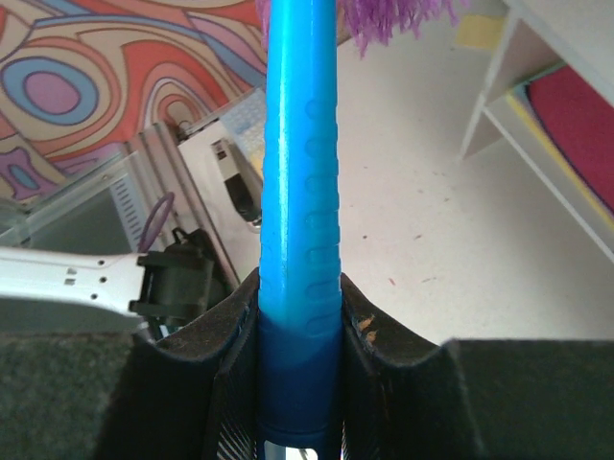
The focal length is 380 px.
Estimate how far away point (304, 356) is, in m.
0.09
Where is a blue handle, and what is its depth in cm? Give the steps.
Pixel: (299, 339)
Edges: (263, 223), (337, 224)
Apparent size = √((337 - 263)² + (224 - 223)²) = 74 px
Actual size ≈ 1.9 cm
Distance from the camera = focal length × actual size / apparent size = 380 × 1.9 / 74 = 9.8 cm
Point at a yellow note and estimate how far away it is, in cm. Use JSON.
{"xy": [478, 31], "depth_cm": 54.2}
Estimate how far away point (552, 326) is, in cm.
42.6
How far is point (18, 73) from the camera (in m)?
0.47
